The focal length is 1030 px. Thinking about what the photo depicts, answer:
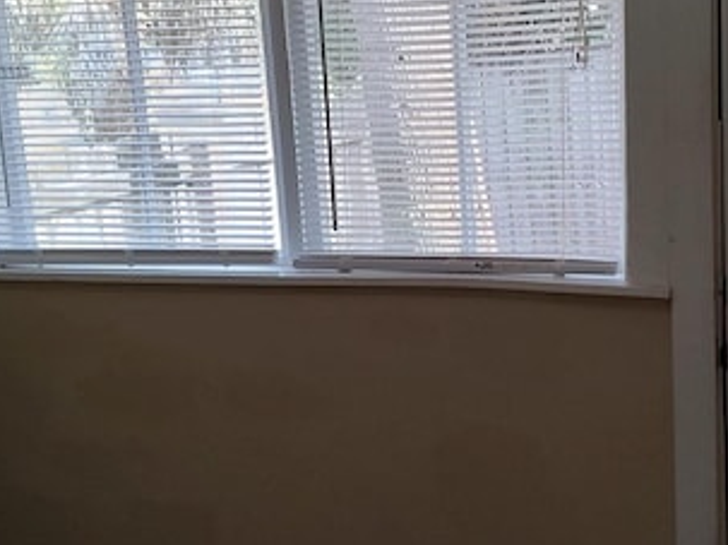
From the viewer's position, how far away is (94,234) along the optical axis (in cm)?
280

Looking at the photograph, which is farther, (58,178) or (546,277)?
(58,178)

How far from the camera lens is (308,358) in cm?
259

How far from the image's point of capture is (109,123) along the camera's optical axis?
2.70 metres

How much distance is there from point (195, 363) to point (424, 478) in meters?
0.66

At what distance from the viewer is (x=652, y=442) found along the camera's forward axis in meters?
2.29

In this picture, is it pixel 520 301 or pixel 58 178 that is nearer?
pixel 520 301

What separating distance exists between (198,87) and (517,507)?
50.6 inches

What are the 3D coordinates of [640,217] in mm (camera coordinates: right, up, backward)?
(603, 120, -2190)

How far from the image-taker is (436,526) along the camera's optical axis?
2.56 metres

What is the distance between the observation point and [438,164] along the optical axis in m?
2.39

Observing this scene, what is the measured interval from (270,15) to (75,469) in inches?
53.1

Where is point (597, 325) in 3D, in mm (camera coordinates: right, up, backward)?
(527, -120, -2290)

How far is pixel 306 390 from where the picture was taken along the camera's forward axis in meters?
2.61

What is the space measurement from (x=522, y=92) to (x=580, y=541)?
3.48 ft

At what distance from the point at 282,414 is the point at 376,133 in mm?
755

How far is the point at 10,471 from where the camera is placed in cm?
301

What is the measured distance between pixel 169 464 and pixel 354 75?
1.15 meters

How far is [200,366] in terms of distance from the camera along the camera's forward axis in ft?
8.91

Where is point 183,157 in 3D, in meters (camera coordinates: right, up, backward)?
(-0.45, 0.29, -2.65)
